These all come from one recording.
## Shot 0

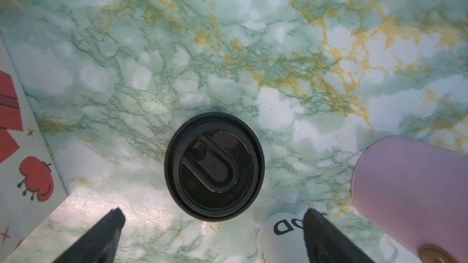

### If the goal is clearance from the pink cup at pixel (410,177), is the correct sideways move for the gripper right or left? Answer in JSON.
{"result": "left"}

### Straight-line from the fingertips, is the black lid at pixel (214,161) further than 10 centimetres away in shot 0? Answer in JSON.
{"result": false}

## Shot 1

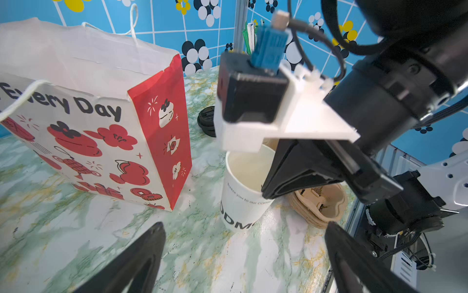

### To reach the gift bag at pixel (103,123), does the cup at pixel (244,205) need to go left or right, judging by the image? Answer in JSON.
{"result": "left"}

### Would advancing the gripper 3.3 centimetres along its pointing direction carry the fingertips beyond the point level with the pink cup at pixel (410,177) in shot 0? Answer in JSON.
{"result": false}

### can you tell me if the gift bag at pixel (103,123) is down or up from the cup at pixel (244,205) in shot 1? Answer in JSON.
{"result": "up"}

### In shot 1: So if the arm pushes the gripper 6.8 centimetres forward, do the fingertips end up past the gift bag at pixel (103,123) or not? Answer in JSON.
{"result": false}

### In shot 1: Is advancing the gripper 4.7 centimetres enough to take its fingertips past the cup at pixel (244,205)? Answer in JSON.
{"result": false}

